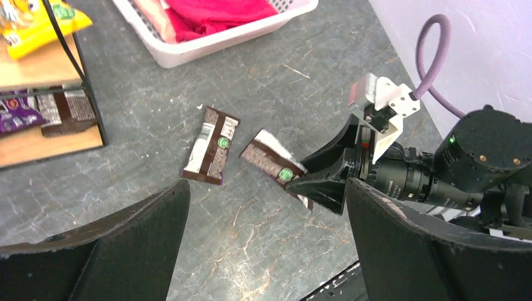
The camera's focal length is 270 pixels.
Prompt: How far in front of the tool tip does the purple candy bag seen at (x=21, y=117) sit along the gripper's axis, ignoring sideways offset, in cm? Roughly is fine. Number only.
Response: 15

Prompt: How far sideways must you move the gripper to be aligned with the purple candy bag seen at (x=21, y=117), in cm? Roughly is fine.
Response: 29 to the left

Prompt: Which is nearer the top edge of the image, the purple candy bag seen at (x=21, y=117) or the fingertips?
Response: the purple candy bag seen at (x=21, y=117)

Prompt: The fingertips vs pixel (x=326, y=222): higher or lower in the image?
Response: higher

